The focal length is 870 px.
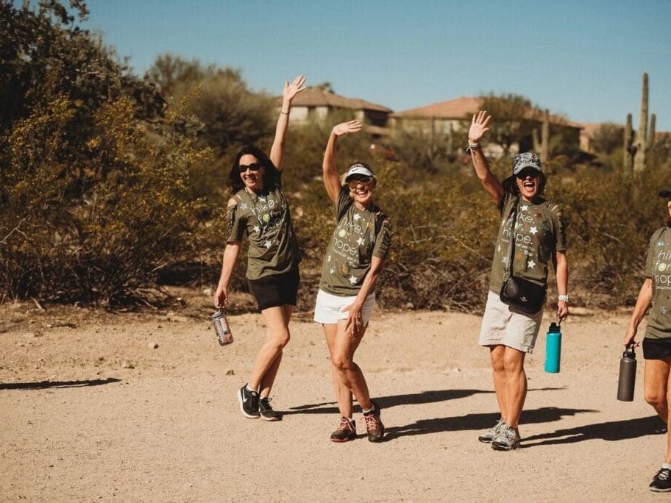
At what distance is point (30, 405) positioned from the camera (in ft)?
23.3

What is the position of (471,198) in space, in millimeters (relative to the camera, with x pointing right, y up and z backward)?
(2069, 809, -13148)

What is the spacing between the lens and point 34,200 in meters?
10.7

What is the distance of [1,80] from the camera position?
11.7 m

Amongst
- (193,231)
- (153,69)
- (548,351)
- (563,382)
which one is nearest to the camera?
(548,351)

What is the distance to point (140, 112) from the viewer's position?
614 inches

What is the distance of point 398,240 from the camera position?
12.3 meters

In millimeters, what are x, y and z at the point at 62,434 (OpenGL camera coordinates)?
(-1974, -1321, -6314)

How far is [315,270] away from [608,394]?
5595 millimetres

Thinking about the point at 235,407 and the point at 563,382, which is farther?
the point at 563,382

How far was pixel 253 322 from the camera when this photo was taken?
1129cm

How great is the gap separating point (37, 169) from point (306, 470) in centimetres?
672

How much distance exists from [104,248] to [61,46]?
3.71 metres

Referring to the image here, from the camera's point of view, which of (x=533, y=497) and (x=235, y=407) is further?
(x=235, y=407)

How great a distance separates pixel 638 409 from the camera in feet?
25.2

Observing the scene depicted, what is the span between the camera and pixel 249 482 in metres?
5.42

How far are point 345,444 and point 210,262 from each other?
7106mm

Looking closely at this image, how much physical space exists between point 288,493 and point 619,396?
245cm

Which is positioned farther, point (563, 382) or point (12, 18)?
point (12, 18)

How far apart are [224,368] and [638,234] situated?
706 centimetres

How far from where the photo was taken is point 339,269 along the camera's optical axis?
633cm

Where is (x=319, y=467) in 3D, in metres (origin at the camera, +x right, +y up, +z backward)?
(-0.11, -1.44, -5.80)

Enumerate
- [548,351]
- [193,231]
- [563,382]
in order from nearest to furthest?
[548,351]
[563,382]
[193,231]
